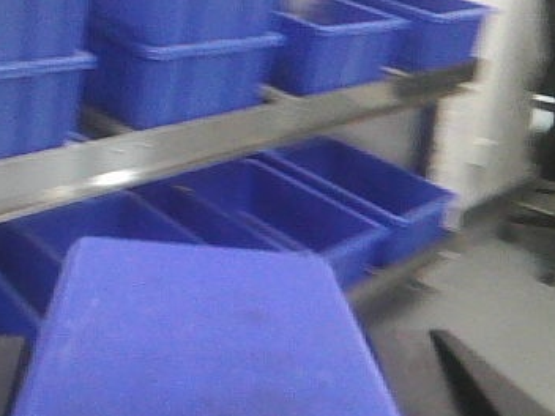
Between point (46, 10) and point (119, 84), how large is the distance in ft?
0.603

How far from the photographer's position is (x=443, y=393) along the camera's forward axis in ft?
0.345

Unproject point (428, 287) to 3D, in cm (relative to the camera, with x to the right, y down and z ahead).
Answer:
(58.3, 30.9, 312.7)

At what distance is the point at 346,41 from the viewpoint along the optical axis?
5.048ft

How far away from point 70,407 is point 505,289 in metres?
3.295

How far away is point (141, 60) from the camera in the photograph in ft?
3.928

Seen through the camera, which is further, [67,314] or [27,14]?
[27,14]

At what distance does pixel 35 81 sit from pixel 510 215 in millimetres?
3289

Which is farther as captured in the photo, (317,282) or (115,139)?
(115,139)

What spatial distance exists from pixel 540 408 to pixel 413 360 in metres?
0.018

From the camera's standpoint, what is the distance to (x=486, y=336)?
2.876 meters

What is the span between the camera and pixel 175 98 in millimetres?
1257

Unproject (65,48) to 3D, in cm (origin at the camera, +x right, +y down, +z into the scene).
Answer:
(-30.2, -22.9, 107.1)

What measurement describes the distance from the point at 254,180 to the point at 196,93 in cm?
87.9

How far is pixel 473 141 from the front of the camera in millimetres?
4219

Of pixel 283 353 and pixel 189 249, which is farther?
pixel 189 249

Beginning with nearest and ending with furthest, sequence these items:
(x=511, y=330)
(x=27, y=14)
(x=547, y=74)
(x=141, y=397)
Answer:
(x=141, y=397), (x=27, y=14), (x=511, y=330), (x=547, y=74)

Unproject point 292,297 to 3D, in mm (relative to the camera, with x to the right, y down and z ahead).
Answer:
(2, 13, 115)

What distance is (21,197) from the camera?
1.022m

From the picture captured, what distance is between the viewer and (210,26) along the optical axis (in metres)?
1.306

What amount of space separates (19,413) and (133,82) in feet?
3.791

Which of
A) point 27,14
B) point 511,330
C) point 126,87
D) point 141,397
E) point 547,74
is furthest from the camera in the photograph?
point 547,74

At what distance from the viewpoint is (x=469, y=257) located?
349.3 centimetres
